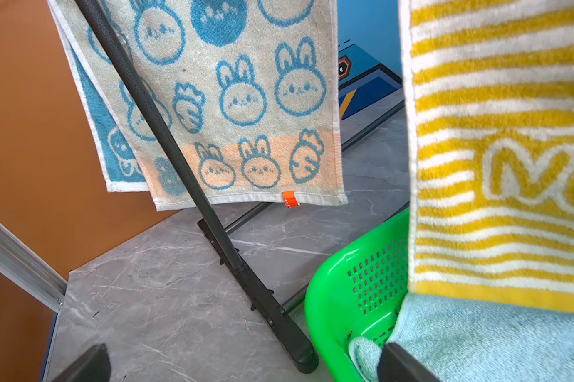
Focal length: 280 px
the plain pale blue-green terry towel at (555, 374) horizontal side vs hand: Right.
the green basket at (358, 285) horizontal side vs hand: Right.
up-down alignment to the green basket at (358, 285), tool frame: 12.5 centimetres down.
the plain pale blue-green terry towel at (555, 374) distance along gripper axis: 6.9 centimetres.
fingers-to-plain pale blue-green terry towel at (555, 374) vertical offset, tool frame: 11.5 centimetres down.
